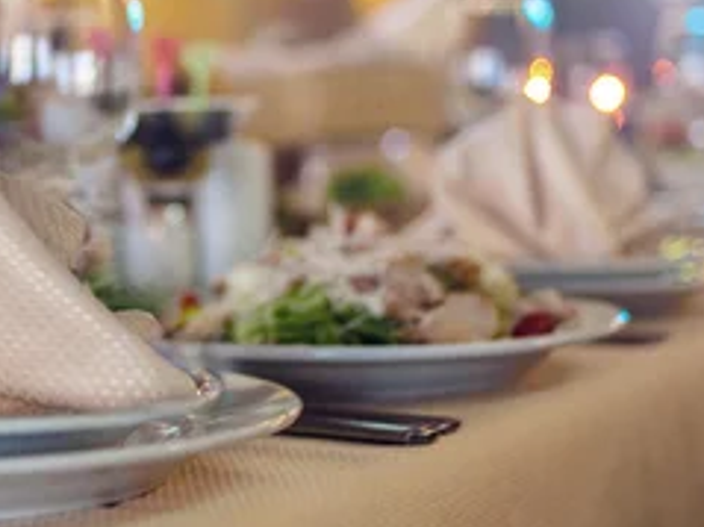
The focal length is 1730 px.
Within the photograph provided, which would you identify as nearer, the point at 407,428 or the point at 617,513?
the point at 407,428

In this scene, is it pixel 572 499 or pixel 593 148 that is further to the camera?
pixel 593 148

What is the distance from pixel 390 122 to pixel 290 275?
7.25 feet

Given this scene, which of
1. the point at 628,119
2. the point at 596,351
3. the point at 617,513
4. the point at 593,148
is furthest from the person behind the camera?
the point at 628,119

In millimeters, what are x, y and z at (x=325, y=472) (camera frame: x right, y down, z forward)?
(-12, 94, 792)

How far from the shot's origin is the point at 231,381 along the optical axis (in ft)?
2.84

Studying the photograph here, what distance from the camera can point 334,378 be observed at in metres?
1.01

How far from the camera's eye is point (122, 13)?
1200mm

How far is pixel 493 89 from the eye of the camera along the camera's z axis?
8.40 ft

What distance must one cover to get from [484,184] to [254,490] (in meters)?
0.86

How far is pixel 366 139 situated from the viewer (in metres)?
3.16

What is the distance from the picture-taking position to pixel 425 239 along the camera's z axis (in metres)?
1.22

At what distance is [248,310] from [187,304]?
0.13 m

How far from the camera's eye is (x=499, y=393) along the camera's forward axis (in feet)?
3.46

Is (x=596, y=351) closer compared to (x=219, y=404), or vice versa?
(x=219, y=404)

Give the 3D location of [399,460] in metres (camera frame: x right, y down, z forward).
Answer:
(0.02, 0.09, 0.83)

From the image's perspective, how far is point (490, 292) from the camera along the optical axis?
114 centimetres

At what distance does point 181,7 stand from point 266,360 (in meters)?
10.5

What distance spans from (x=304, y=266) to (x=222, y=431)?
0.40m

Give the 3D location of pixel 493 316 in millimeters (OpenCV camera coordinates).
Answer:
(88, 33, 1101)

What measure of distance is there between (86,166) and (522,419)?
1.37 feet

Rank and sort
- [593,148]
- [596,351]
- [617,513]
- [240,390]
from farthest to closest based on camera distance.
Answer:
[593,148], [596,351], [617,513], [240,390]

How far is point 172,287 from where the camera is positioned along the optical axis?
1338mm
